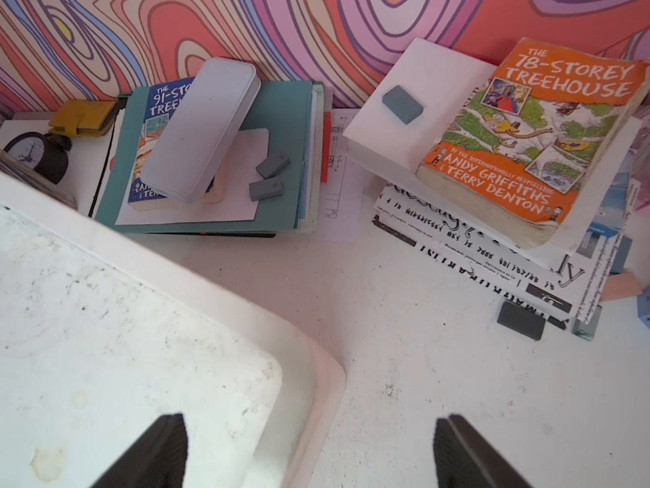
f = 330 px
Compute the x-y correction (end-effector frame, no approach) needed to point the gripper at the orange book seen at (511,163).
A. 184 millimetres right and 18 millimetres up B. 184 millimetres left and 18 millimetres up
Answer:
A. 184 millimetres right and 18 millimetres up
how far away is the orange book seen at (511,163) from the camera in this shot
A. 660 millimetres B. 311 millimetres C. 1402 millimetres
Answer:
B. 311 millimetres
